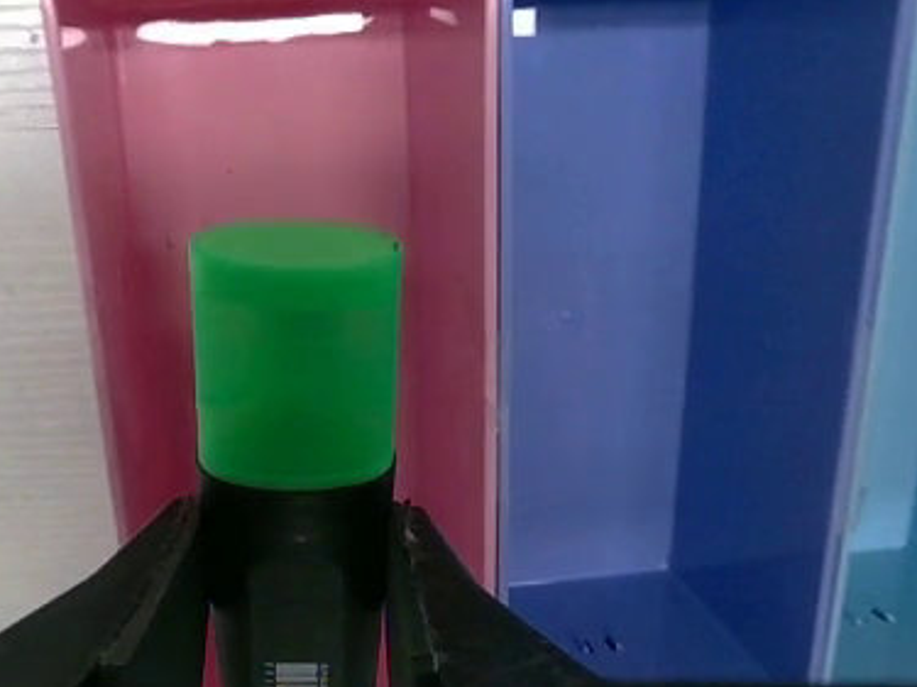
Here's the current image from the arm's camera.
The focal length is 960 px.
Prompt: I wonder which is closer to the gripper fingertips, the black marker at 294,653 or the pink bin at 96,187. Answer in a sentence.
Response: Given the black marker at 294,653 and the pink bin at 96,187, the closer one to the gripper is the black marker.

